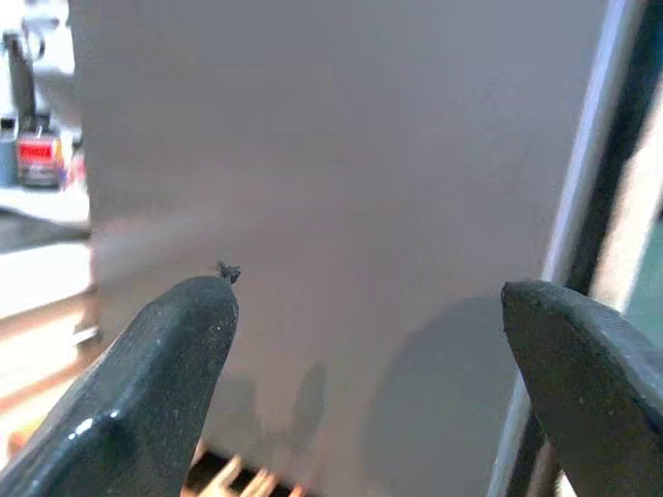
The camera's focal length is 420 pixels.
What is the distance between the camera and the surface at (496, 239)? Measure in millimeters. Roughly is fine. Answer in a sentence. The camera's distance to the surface at (496, 239) comes out to 222 millimetres.
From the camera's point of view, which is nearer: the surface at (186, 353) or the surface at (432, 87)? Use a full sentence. Between the surface at (186, 353) and the surface at (432, 87), the one more in the foreground is the surface at (186, 353).
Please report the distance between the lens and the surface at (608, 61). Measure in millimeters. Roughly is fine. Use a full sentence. From where the picture was taken, the surface at (608, 61) is about 181 millimetres away.
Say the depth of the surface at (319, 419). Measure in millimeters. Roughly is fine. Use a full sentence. The photo places the surface at (319, 419) at a depth of 316 millimetres.
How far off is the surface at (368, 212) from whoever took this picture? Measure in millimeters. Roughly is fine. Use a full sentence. In camera coordinates, the surface at (368, 212) has a depth of 250 millimetres.
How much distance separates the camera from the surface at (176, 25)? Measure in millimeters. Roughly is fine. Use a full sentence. Looking through the camera, the surface at (176, 25) is about 269 millimetres away.
